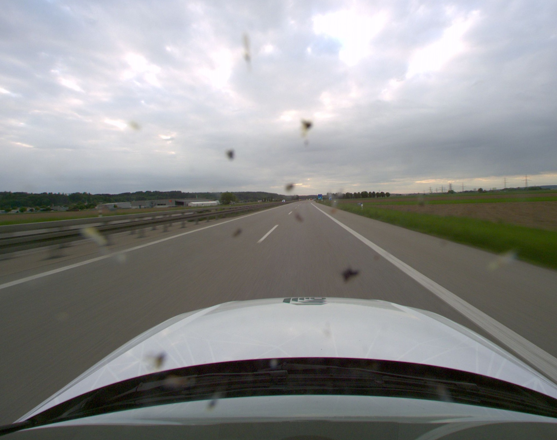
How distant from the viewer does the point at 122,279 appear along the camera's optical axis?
546 centimetres

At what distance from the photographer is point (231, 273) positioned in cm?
553

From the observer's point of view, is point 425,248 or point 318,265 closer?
point 318,265

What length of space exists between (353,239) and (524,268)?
5.02 m

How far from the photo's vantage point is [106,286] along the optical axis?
16.5 ft

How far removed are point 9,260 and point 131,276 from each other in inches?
226

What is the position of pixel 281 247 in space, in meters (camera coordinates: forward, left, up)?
(8.33, -0.12, -0.83)

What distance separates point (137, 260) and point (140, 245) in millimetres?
2619

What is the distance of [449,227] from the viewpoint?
9873 millimetres

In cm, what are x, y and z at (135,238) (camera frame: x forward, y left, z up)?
(1173, 594, -72)

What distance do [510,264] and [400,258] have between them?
2.31 meters

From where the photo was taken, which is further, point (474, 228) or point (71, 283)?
point (474, 228)

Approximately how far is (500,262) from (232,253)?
666cm

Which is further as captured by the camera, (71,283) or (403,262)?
(403,262)

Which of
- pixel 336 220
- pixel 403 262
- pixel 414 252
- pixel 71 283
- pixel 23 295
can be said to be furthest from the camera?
pixel 336 220

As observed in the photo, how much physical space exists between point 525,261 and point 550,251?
21.3 inches

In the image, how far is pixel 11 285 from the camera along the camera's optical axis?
17.4ft

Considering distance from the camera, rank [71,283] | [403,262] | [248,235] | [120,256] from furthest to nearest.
[248,235] > [120,256] > [403,262] > [71,283]

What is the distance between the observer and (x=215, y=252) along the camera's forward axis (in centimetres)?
787

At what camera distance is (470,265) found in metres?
5.58

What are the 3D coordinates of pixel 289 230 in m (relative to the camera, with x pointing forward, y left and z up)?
(12.52, -0.57, -0.49)

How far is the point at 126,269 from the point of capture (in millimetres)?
6187

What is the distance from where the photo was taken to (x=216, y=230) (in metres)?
13.7
